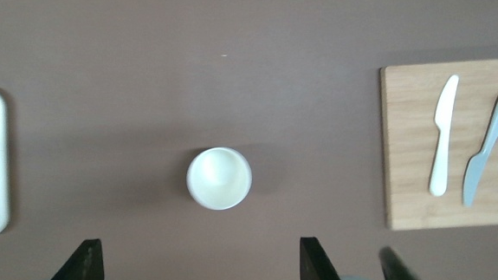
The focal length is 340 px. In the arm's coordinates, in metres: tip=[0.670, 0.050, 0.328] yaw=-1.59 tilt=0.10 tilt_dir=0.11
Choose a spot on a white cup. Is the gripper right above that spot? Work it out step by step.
White cup: at (219, 173)
Going straight down, the gripper lands at: (215, 161)
Gap right in the picture ~ 0.005 m
Gap up in the picture ~ -0.018 m
Picture right, in the arm's axes = (cos(yaw), sin(yaw)) = (cos(-1.59), sin(-1.59)) = (-0.019, -1.000)
Picture up, in the arm's axes = (-sin(yaw), cos(yaw)) = (1.000, -0.019)
Move = gap right * picture right + gap up * picture up = 0.005 * (-0.019, -1.000) + (-0.018) * (1.000, -0.019) = (-0.018, -0.005) m
Target = tip + move = (0.670, 0.050) + (-0.018, -0.005) = (0.652, 0.045) m
Distance to move = sqrt((-0.018)**2 + (-0.005)**2) = 0.019 m
Lined up (within 0.02 m)? 0.019 < 0.02, so yes
